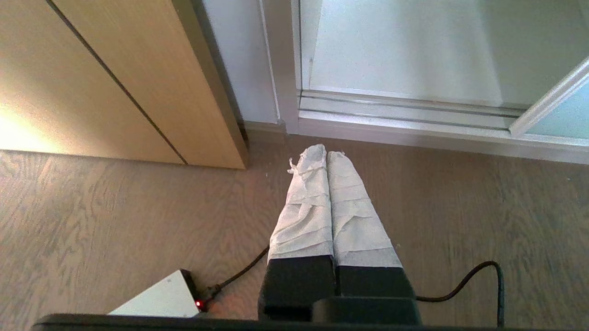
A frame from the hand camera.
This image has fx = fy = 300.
- depth of the spot at [394, 157]: 75.7cm
- depth of the spot at [126, 184]: 75.9cm
- depth of the spot at [229, 179]: 75.9cm
- depth of the spot at [186, 281]: 60.8cm
- depth of the spot at [546, 158]: 74.5cm
